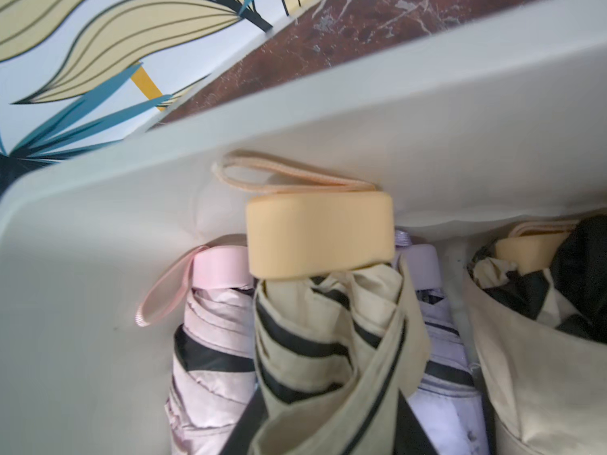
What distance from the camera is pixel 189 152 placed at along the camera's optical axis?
8.1 centimetres

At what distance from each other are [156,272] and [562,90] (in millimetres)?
200

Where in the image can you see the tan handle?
(319, 242)

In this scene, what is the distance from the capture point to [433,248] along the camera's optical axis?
0.499 feet

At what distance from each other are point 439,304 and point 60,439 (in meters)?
0.194

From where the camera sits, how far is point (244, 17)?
0.290 metres

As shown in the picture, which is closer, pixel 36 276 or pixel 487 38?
pixel 487 38

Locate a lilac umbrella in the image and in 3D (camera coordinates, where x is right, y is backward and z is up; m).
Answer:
(443, 367), at (0.070, -0.129, -0.065)

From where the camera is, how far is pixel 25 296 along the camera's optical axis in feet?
0.425

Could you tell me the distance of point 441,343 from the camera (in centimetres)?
13.3

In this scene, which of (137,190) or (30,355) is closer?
(137,190)

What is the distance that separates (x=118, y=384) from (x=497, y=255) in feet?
0.701

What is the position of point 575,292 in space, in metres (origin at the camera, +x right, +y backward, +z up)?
(0.111, -0.102, -0.025)

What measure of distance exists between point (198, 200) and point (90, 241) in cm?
7.1

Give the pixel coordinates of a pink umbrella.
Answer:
(213, 347)

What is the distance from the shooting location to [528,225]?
4.92 inches

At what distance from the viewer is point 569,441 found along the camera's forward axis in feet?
0.304

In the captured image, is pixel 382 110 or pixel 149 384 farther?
pixel 149 384

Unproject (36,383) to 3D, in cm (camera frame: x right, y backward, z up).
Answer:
(-11.7, -13.0, -6.5)

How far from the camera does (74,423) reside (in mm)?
139

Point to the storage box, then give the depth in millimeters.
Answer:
(71, 284), 143 millimeters
